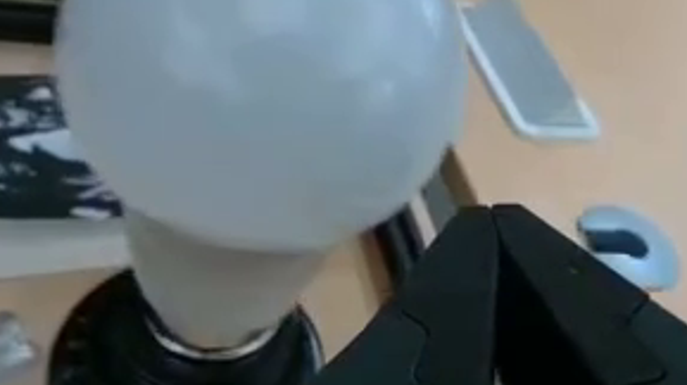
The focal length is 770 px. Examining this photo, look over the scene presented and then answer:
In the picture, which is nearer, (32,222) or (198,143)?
(198,143)

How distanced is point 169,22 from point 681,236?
535 mm

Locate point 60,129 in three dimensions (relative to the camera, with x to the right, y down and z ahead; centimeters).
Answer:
(-15.7, -3.7, 45.4)

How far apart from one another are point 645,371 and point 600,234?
1.612 ft

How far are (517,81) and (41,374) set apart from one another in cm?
41.3

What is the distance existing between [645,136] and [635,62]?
0.412 feet

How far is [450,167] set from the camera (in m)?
0.551

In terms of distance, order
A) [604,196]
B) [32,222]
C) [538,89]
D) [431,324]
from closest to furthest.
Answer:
1. [431,324]
2. [32,222]
3. [604,196]
4. [538,89]

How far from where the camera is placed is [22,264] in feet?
1.324

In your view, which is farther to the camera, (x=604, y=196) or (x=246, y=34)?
(x=604, y=196)

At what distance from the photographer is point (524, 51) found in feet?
2.092

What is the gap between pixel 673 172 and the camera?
0.607m

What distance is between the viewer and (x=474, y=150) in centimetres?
56.1

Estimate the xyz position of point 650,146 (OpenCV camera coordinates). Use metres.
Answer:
(0.257, -0.038, 0.624)

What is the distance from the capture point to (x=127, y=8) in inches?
3.72

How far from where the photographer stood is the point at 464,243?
0.296ft

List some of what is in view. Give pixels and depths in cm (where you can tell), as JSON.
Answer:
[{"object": "globe", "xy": [262, 53], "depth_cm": 9.1}, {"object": "black socket", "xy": [184, 371]}]

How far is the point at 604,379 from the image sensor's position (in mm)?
61
